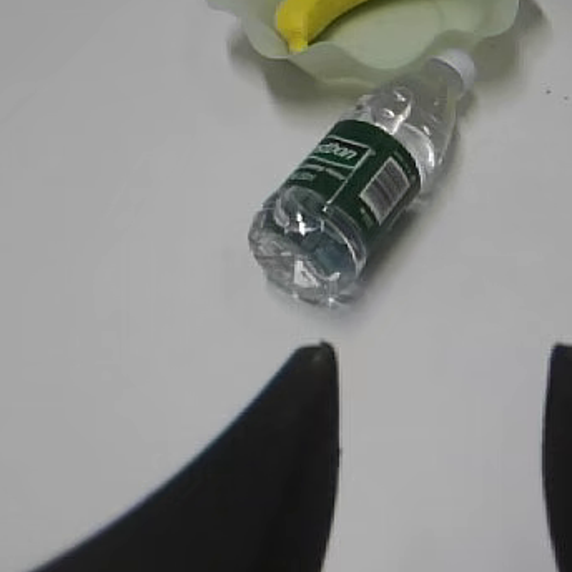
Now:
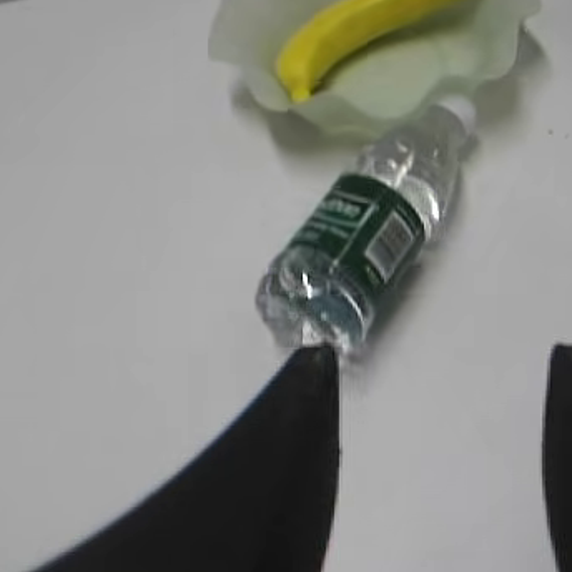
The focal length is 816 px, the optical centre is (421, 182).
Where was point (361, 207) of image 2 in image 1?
[358, 151]
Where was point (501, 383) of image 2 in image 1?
[491, 329]
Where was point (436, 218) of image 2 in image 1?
[432, 167]
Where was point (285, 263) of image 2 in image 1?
[279, 202]
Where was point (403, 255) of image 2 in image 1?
[398, 200]
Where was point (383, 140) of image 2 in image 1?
[380, 90]
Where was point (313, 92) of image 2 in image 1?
[311, 43]
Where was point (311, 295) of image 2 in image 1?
[305, 232]
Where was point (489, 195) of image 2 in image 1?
[485, 150]
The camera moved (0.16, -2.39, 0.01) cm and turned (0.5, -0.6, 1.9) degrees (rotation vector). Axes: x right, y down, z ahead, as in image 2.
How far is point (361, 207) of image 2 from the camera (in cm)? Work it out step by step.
Match in image 1: (358, 151)
Lens distortion: small
Without the rotation = (358, 151) rotated by (-0.5, 0.6, -1.9) degrees = (366, 160)
Disparity in y = 160 - 207 = -47 px
Pixels from centre = 160 - 182 = -22 px
Depth = (focal length * move down - pixels from centre * move ahead) / disparity = (816 * (-2.39) - (-22) * 0.01) / (-47) = (-1950.24 - (-0.22)) / (-47) = -1950.02 / (-47) = 41.5 cm
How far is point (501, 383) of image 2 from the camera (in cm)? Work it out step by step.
Match in image 1: (491, 329)
Lens distortion: small
Without the rotation = (491, 329) rotated by (-0.5, 0.6, -1.9) degrees = (505, 334)
Disparity in y = 334 - 383 = -49 px
Pixels from centre = 334 - 182 = 152 px
Depth = (focal length * move down - pixels from centre * move ahead) / disparity = (816 * (-2.39) - 152 * 0.01) / (-49) = (-1950.24 - 1.52) / (-49) = -1951.76 / (-49) = 39.8 cm
